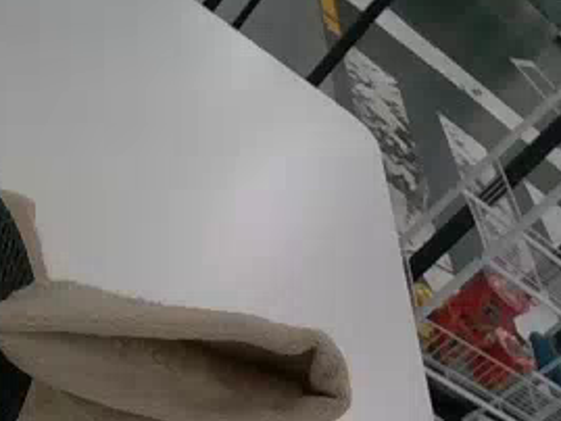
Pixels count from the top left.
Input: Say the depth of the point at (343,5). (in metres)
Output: That's 4.843 m.
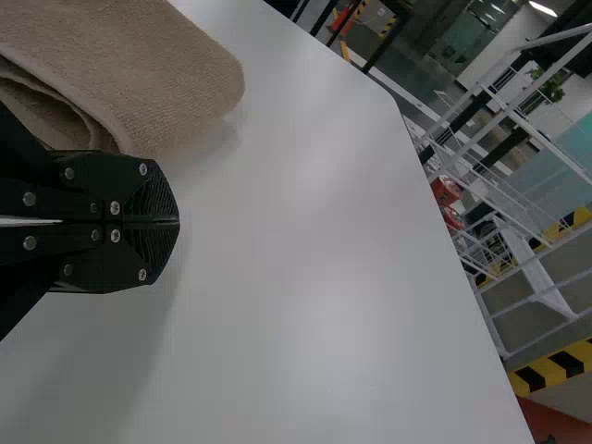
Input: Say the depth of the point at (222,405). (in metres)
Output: That's 0.173 m.
